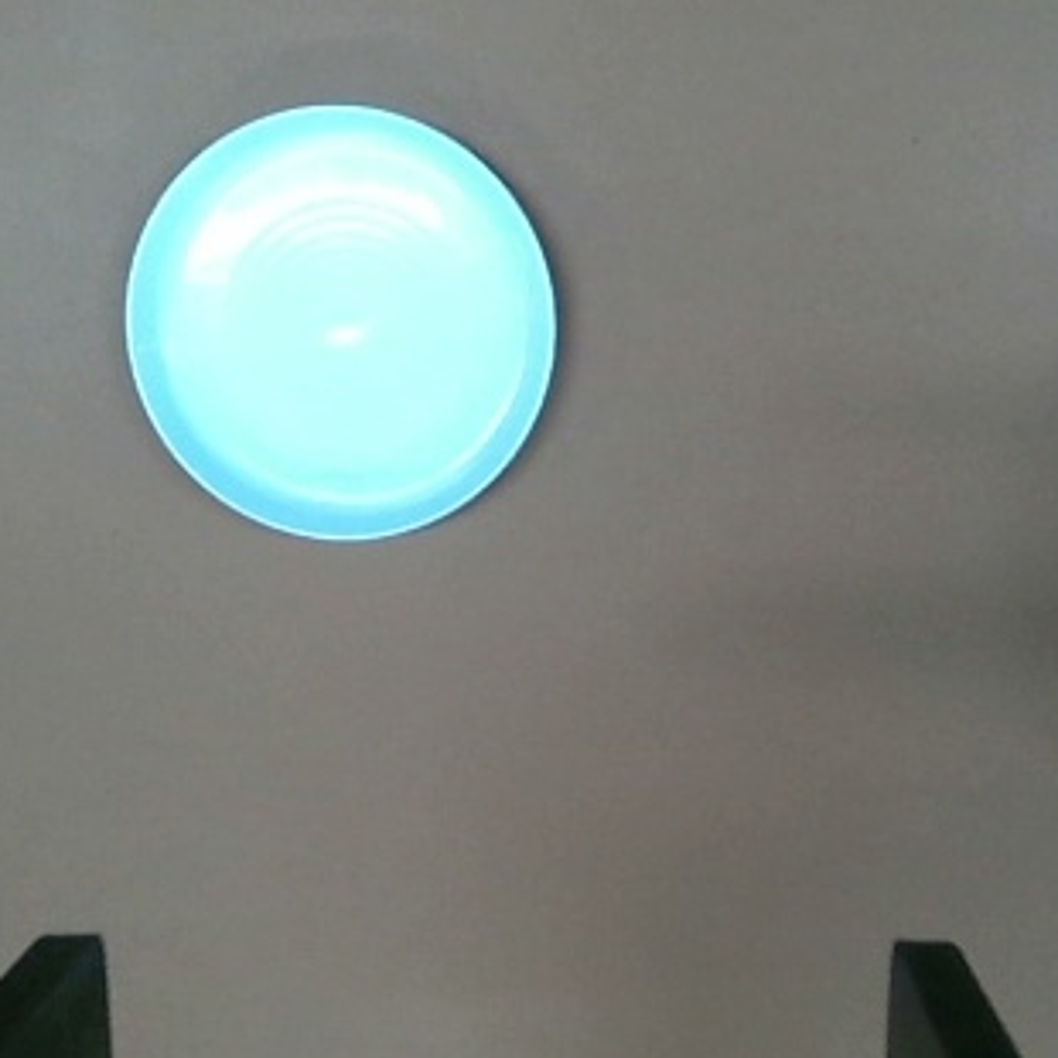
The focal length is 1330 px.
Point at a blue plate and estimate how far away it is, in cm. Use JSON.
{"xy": [339, 278], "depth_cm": 57.6}
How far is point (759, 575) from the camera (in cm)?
60.2
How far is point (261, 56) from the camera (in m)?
0.568
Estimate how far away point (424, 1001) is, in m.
0.643
